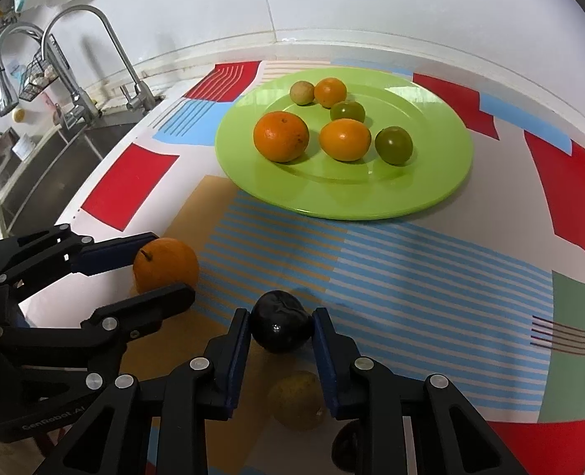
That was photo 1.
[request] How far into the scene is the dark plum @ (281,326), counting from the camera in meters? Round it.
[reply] It's 0.10 meters away.
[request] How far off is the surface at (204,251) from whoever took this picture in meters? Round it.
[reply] 0.16 meters from the camera.
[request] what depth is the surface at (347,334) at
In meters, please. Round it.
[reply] Estimated at 0.12 meters.
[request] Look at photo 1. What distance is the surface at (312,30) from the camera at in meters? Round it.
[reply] Around 0.25 meters.
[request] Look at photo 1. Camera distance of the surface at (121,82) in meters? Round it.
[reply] Its depth is about 0.42 meters.
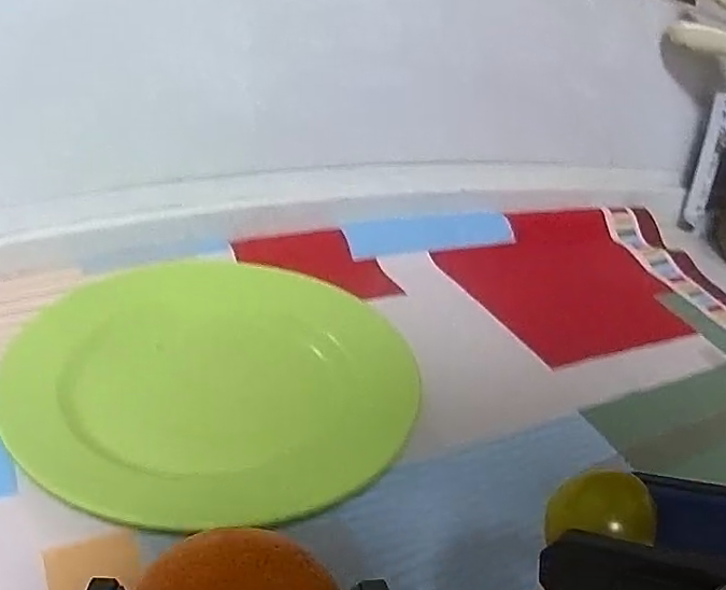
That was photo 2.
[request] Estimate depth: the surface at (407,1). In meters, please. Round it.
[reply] It's roughly 0.45 meters from the lens.
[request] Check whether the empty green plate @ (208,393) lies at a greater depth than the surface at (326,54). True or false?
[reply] false
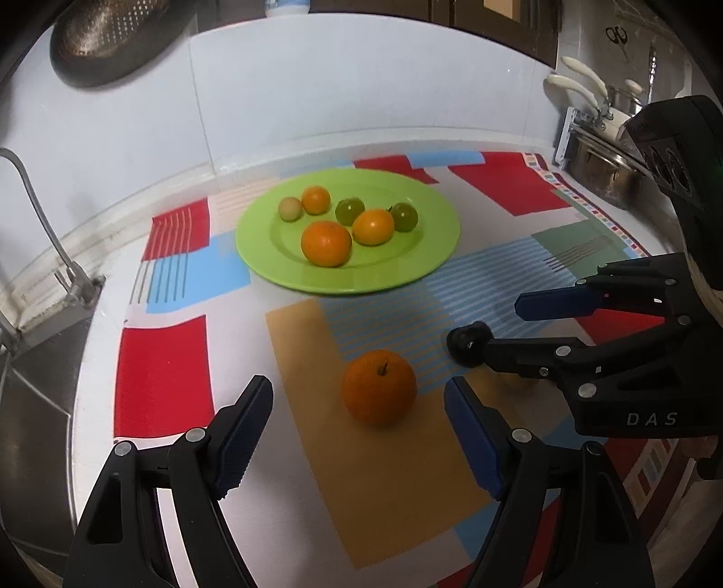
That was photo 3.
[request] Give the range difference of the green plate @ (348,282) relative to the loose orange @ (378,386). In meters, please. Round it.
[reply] Around 0.07 meters, I think.
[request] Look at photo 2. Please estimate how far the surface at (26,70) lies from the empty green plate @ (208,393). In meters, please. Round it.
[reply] About 0.23 meters, straight-line.
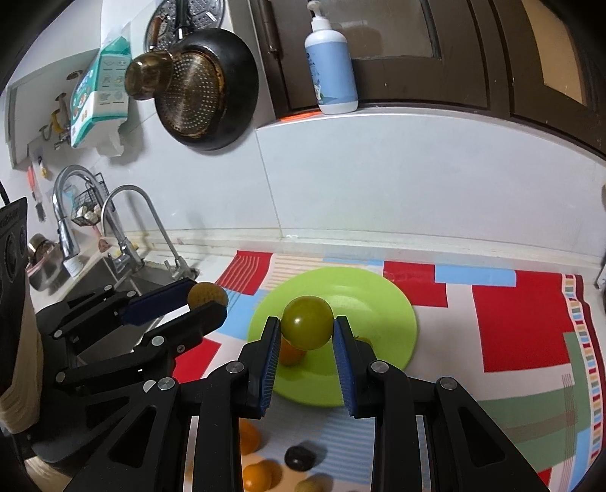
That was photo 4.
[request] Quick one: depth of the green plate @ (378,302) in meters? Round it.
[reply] The camera is 0.31 meters from the green plate @ (378,302).
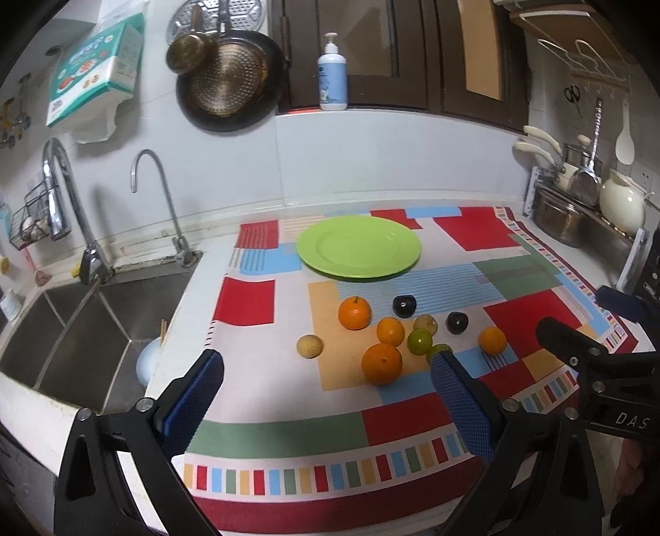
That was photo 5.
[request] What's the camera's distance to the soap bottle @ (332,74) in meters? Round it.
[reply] It's roughly 0.38 meters from the lens.
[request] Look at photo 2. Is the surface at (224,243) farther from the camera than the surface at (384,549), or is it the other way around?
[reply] The surface at (224,243) is the more distant one.
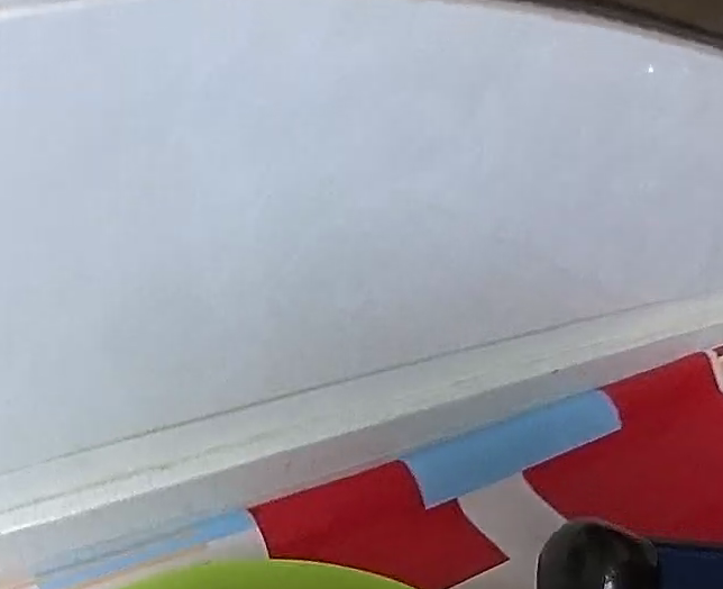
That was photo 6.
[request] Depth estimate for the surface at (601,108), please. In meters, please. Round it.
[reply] Approximately 0.37 meters.
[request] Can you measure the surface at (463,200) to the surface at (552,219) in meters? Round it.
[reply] Best guess: 0.07 meters.
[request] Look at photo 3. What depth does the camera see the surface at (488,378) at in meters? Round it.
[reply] The depth is 0.16 meters.
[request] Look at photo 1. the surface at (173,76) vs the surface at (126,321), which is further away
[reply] The surface at (173,76) is farther.
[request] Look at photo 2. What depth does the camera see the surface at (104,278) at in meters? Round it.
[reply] It's roughly 0.39 meters from the lens.
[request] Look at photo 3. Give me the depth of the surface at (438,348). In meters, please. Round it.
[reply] Close to 0.18 meters.
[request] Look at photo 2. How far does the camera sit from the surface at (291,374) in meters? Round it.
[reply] Around 0.35 meters.
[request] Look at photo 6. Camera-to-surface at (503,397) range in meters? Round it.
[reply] The surface at (503,397) sits about 0.38 meters away.
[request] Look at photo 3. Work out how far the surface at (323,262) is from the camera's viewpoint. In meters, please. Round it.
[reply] Its depth is about 0.21 meters.
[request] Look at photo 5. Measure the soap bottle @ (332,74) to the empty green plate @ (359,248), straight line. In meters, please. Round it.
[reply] Around 0.36 meters, point to point.
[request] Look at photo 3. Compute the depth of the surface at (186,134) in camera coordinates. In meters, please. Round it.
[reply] Its depth is about 0.25 meters.
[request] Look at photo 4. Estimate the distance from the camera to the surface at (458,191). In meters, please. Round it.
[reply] I'd say 0.27 meters.
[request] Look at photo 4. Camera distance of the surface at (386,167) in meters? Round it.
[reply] 0.29 meters.
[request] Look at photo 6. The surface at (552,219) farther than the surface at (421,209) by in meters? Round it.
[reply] 0.05 meters farther.
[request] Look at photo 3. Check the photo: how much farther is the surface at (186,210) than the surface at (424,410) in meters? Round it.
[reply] Close to 0.14 meters.
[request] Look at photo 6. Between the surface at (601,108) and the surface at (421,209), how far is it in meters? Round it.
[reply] Close to 0.13 meters.
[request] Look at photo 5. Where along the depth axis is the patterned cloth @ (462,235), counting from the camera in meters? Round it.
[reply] Approximately 0.49 meters.
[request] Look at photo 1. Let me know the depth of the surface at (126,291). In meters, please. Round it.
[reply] It's roughly 0.16 meters from the lens.
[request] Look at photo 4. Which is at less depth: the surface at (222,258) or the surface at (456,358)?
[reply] Looks like the surface at (456,358).
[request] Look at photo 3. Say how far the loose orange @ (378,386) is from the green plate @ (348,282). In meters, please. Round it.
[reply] Looks like 0.09 meters.
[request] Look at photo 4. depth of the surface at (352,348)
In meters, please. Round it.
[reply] It's 0.09 meters away.
